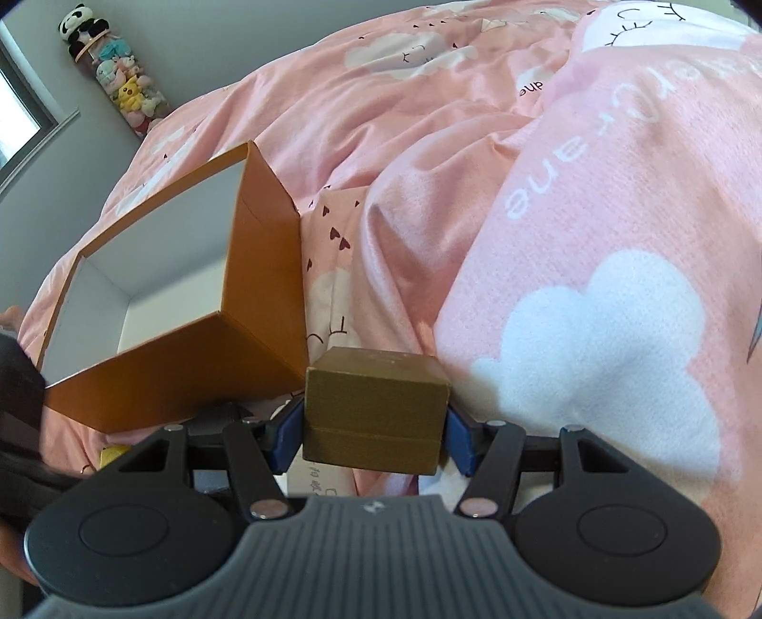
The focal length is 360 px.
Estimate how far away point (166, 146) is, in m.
0.74
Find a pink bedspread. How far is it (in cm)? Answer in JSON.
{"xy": [547, 215], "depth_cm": 12.5}
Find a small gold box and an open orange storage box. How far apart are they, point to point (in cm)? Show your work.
Small gold box: at (376, 405), depth ≈ 11.8 cm
Open orange storage box: at (191, 304), depth ≈ 38.4 cm
Offset in the image plane ≈ 22.4 cm
Depth offset = 38.4 - 11.8 = 26.6 cm
Distance = sqrt(offset in the image plane^2 + depth offset^2) = sqrt(22.4^2 + 26.6^2) = 34.8 cm
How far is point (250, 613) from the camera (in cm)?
3.2
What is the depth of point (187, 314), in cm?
37.8
